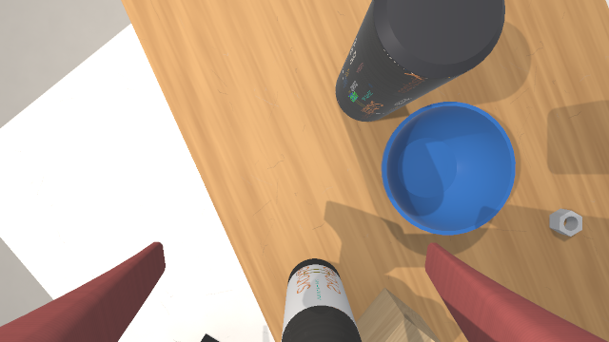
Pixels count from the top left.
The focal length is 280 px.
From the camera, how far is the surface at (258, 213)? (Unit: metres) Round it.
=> 0.25 m
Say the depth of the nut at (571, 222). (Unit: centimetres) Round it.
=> 24 cm
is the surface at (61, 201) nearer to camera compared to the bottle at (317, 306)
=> no
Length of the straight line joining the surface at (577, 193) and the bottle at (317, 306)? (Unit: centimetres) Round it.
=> 25 cm
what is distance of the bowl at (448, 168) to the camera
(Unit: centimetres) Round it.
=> 24 cm
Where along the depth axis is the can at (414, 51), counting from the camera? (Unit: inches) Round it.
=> 4 in
